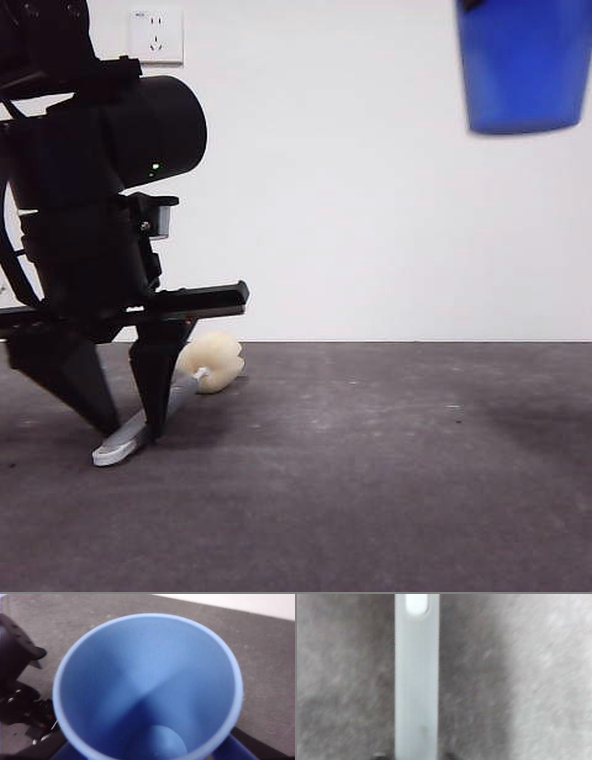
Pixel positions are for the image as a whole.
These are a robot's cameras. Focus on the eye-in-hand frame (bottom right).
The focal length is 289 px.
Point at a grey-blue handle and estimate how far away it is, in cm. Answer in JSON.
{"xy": [417, 710], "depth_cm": 12.0}
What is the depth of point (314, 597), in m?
0.135
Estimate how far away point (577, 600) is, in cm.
14.9
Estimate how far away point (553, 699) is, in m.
0.147
